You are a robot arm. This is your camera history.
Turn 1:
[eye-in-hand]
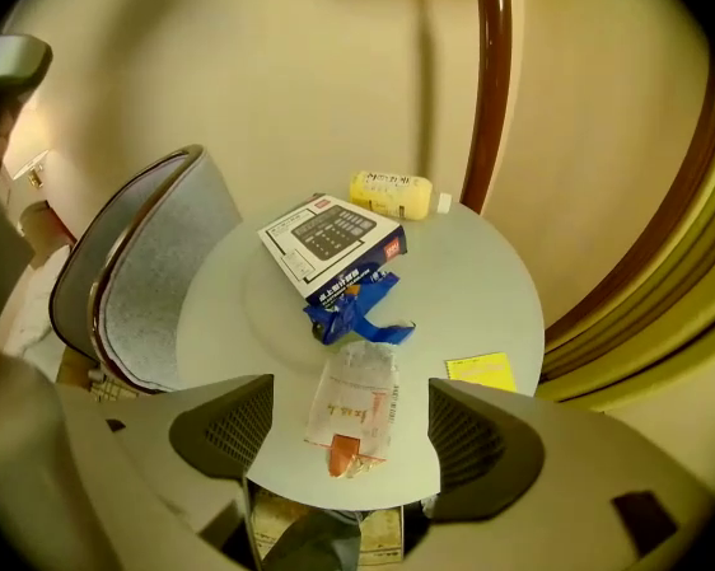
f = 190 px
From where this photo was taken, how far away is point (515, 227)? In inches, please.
About 24.1 inches.
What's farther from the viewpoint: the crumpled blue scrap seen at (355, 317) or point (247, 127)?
Point (247, 127).
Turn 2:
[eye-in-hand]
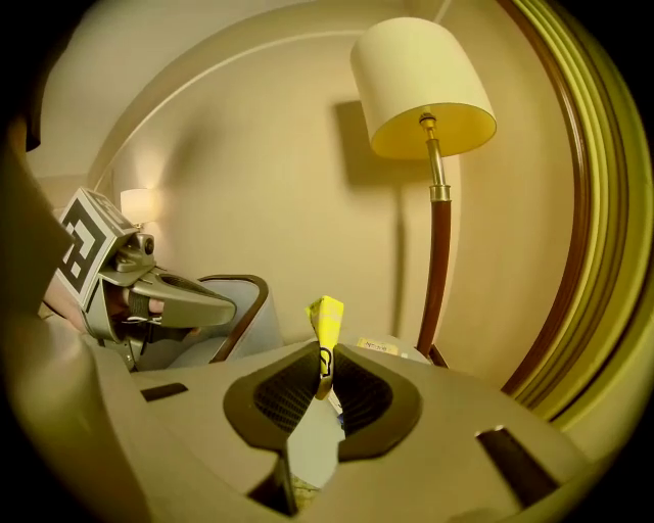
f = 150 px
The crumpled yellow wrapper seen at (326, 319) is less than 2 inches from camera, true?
No.
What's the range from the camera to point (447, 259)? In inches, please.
About 17.5 inches.
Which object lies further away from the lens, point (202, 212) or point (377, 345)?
Point (202, 212).
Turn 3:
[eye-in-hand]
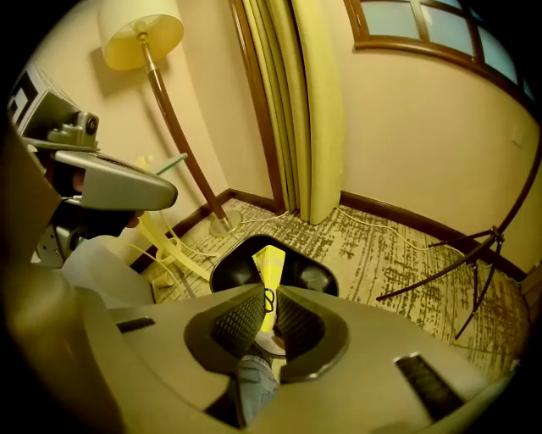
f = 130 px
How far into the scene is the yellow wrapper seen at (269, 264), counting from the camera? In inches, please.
About 4.3 inches.
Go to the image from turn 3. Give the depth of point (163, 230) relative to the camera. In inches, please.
About 32.6 inches.
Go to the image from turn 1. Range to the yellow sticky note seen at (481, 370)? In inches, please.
About 6.1 inches.
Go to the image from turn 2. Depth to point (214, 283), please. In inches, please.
About 31.0 inches.
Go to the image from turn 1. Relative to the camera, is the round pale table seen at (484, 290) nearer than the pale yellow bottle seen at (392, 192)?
Yes.
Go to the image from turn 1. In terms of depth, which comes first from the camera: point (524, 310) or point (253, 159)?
Point (524, 310).
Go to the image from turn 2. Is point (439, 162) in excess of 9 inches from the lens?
Yes.
